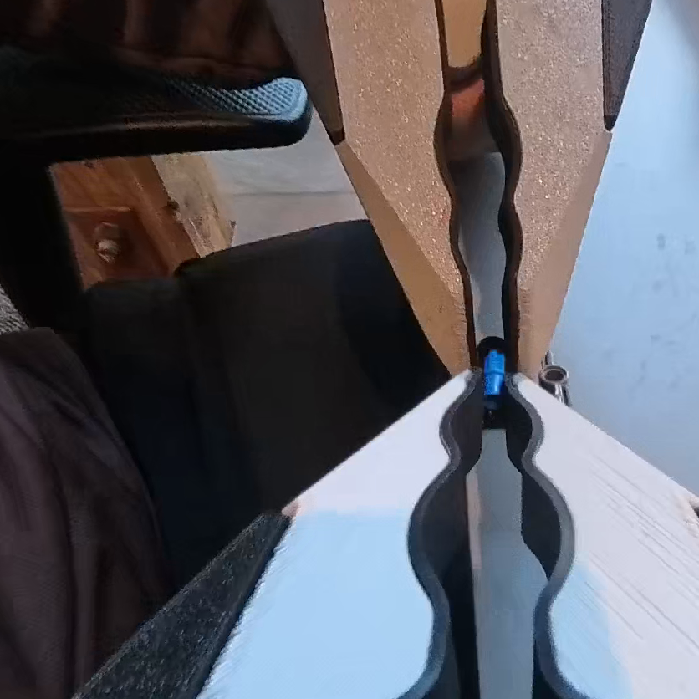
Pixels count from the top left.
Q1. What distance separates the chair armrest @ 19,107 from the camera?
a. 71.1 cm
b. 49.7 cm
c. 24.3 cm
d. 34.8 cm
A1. d. 34.8 cm

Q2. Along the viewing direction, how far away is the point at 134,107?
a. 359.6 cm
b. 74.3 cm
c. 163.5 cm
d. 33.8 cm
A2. d. 33.8 cm

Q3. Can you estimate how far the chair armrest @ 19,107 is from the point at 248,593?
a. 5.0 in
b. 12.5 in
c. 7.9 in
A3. b. 12.5 in

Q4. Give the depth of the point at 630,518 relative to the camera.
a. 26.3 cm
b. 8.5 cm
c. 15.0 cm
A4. b. 8.5 cm

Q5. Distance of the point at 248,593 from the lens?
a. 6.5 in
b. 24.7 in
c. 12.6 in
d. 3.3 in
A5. d. 3.3 in

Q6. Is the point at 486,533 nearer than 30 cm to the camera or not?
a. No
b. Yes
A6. b. Yes

